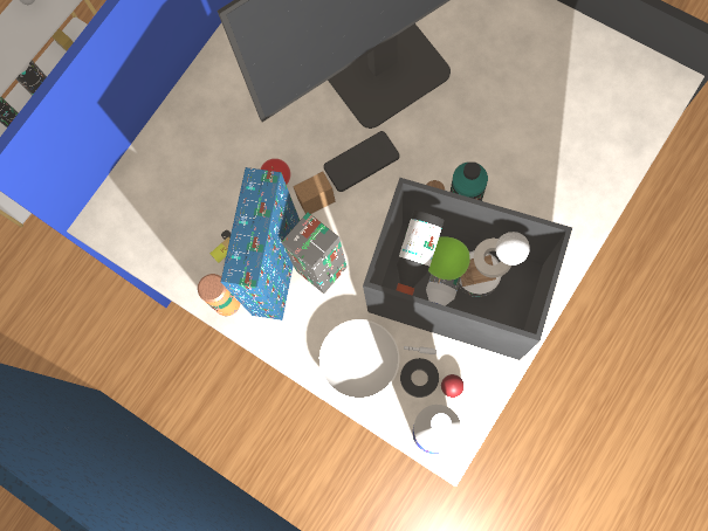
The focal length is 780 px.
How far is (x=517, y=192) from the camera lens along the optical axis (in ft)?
5.083

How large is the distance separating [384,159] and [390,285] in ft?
0.853

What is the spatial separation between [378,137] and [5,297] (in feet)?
4.439

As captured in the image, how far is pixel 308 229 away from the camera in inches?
52.71

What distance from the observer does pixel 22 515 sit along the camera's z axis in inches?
84.41

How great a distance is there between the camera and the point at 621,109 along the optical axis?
1.582m

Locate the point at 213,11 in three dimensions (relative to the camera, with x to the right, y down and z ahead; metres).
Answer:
(-0.291, -0.528, 1.633)

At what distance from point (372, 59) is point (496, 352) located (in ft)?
2.054

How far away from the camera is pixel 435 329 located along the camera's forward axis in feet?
4.731

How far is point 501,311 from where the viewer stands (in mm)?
1486

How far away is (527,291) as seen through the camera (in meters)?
1.493

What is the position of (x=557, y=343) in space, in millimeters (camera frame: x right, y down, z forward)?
(570, 218, 2184)

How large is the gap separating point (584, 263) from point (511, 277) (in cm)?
14.2

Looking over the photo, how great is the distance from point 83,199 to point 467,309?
2.617ft

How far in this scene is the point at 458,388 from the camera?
141.7 centimetres

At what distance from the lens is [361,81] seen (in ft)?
5.317

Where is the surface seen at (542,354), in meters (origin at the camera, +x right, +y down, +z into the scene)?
(0.526, 0.250, 2.177)
